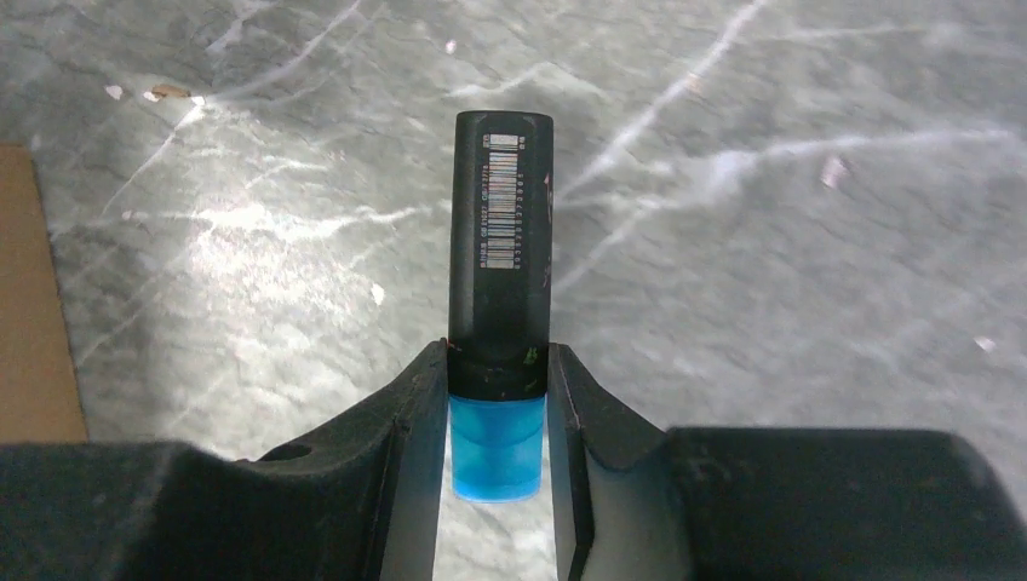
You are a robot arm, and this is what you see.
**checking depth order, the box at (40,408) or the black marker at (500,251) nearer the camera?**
black marker

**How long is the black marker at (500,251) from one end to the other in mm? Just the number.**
101

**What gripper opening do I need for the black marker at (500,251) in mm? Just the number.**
25

